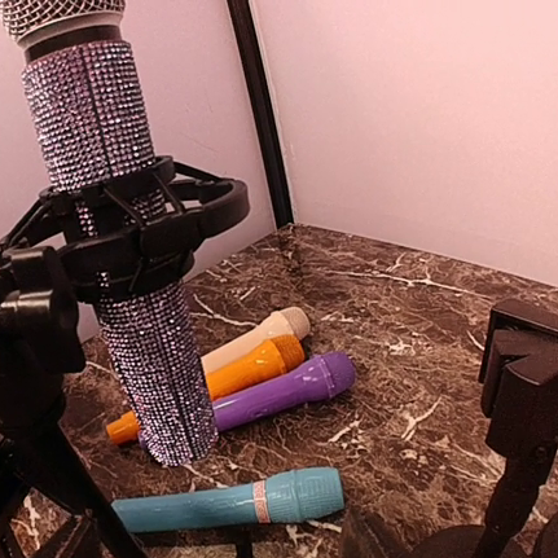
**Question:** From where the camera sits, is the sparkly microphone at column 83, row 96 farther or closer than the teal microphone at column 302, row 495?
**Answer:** closer

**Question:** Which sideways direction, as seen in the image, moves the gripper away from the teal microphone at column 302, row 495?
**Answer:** left

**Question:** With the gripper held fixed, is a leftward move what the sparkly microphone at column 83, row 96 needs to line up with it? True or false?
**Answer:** False

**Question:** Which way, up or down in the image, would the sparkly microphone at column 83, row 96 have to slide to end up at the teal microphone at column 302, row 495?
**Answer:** down

